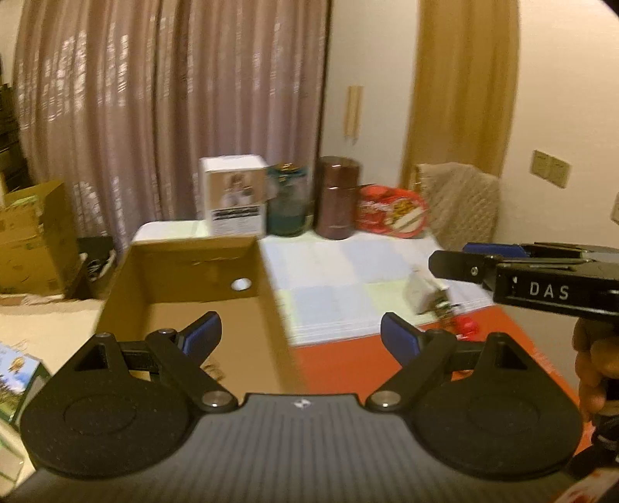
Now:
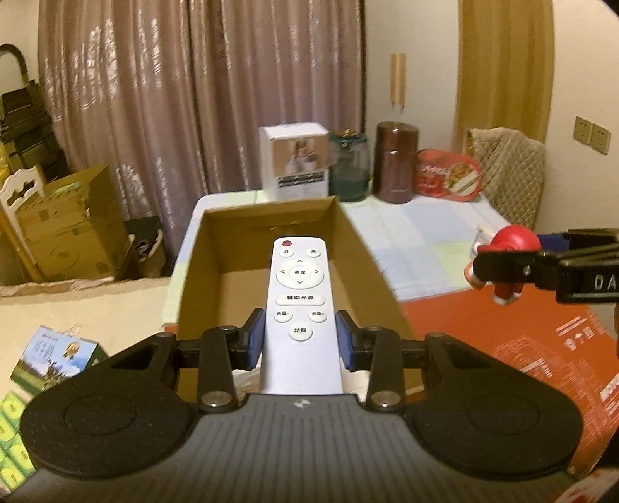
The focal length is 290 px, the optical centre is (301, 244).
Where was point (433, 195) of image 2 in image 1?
[374, 231]
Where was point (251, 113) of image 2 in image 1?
[208, 139]
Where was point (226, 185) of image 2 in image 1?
[179, 210]
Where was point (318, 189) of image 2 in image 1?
[254, 223]
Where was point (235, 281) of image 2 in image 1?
[161, 312]
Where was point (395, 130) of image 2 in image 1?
[335, 165]
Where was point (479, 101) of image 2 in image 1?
[430, 136]
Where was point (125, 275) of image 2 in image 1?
[75, 293]
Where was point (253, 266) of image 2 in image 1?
[178, 299]
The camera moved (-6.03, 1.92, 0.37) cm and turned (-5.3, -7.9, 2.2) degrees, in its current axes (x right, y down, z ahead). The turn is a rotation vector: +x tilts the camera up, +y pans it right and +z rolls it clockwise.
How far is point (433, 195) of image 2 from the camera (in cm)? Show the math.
Same point in image 1: (374, 231)
Lens distortion: too large to triangulate
Depth by eye ≈ 72.4 cm
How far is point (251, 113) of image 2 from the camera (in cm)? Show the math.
Same point in image 1: (208, 139)
Lens distortion: too large to triangulate
Depth by eye ≈ 140.9 cm
